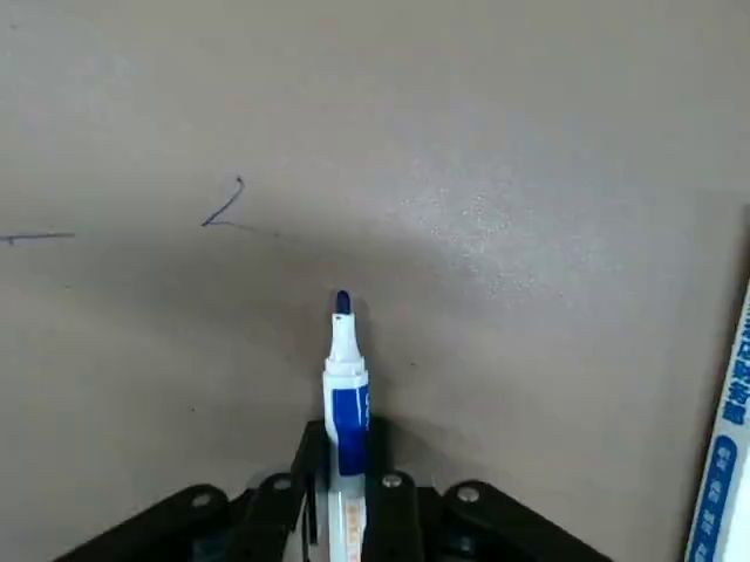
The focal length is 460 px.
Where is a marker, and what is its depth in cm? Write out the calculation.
Pixel: (345, 375)
Opposite edges: (326, 426), (368, 426)
Size in pixels = 368 - 326 = 42 px
Actual size ≈ 1.3 cm
Distance from the camera = focal length · actual size / size in pixels = 460 · 1.3 / 42 = 14.2 cm
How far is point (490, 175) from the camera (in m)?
0.150
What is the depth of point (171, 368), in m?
0.155
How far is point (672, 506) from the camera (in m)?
0.156
